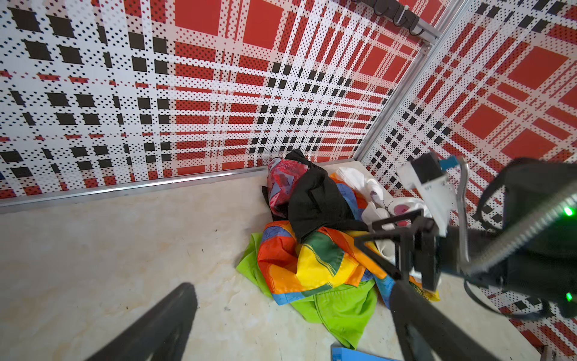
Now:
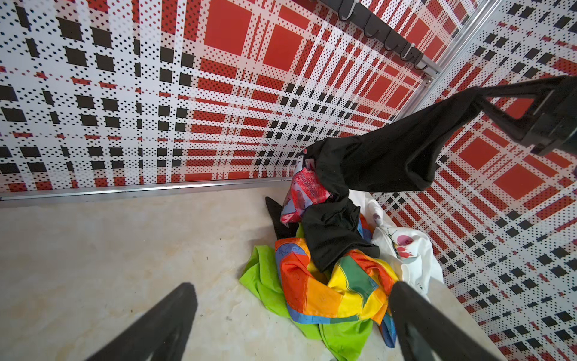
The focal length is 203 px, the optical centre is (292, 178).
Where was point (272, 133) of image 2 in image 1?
[263, 118]
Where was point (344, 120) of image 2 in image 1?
[338, 99]
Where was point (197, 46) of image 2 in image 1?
[168, 28]
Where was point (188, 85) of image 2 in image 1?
[165, 73]
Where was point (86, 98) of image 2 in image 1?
[58, 95]
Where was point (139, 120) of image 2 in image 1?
[119, 115]
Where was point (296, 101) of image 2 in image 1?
[284, 82]
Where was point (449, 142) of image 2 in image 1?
[452, 112]
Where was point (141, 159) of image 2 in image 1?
[128, 156]
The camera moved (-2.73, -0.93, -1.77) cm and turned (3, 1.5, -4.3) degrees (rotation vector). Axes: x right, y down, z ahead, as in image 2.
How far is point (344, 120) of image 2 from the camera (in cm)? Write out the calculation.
Match in image 1: (338, 99)
Lens distortion: small
With the camera's turn undone = (338, 99) rotated by (-3, -1.5, 4.3) degrees = (337, 115)
Disparity in x = 337 - 344 = -7 px, too small to triangulate
Depth by eye: about 67.2 cm
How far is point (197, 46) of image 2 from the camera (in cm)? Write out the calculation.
Match in image 1: (168, 28)
Lens distortion: small, but non-square pixels can throw off triangulation
Depth by eye: about 34.7 cm
